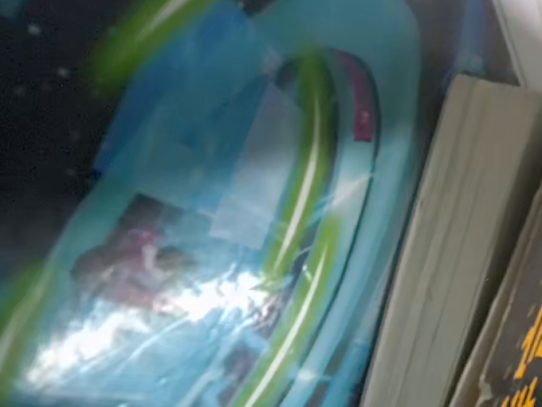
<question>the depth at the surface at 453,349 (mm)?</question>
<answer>111 mm.</answer>
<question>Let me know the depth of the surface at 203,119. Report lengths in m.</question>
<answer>Maybe 0.092 m.</answer>
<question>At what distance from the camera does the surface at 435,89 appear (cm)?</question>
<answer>Close to 11.2 cm.</answer>
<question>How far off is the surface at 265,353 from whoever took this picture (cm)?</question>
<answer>Close to 11.4 cm.</answer>
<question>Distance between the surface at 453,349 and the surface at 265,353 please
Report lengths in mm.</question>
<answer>Somewhere around 38 mm.</answer>
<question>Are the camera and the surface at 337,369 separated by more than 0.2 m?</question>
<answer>No</answer>
